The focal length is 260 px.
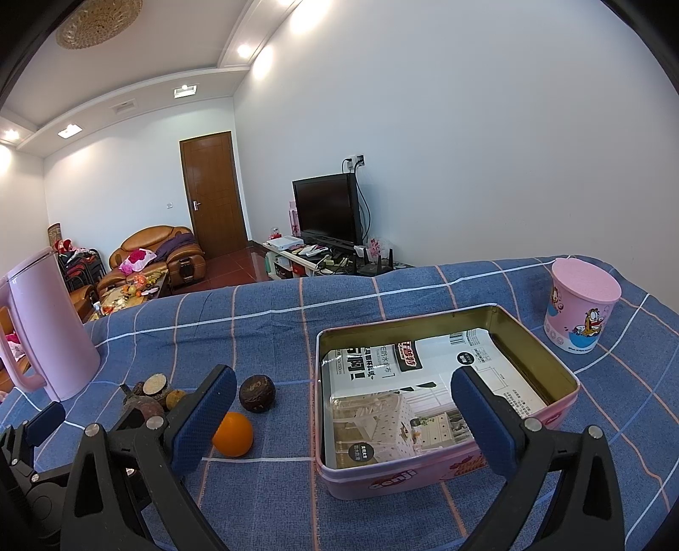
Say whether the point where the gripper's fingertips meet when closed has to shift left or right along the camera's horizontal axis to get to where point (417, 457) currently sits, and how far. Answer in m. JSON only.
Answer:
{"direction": "right", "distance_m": 0.041}

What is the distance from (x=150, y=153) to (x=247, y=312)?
4392 mm

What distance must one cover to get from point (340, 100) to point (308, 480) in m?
1.92

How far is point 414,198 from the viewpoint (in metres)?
1.27

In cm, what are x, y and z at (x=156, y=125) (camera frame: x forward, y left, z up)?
(269.1, 294.8, 263.8)

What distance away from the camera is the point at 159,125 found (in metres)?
2.72

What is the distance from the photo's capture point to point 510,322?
0.750 feet

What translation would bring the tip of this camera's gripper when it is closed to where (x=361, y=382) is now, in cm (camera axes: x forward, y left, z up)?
(11.2, -1.8, -5.1)

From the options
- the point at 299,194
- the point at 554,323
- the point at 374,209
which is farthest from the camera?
the point at 299,194

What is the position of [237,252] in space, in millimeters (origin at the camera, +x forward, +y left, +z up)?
(3992, 1714, 639)

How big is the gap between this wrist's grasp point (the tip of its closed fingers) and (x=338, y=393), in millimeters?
118

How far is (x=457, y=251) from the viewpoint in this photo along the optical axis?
1.15m

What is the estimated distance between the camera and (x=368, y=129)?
134.4 centimetres

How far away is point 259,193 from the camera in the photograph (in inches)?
127.97

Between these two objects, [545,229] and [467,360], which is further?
[545,229]

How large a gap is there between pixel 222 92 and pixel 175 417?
4.72 m

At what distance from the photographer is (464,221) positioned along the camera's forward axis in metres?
1.07

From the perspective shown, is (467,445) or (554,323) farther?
(554,323)

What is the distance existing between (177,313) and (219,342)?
0.09m

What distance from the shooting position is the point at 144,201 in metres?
2.97

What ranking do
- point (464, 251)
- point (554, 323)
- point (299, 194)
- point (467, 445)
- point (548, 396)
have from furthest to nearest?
point (299, 194) → point (464, 251) → point (554, 323) → point (548, 396) → point (467, 445)

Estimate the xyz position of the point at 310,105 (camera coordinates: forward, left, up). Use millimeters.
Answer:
(1712, 263, 1517)

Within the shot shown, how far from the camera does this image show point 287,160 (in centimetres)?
227.7

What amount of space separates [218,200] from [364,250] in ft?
11.07

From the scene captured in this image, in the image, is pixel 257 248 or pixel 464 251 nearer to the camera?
pixel 464 251

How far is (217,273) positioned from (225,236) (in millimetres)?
1033

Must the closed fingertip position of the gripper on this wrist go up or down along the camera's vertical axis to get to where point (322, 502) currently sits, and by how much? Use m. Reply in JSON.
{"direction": "down", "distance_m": 0.108}
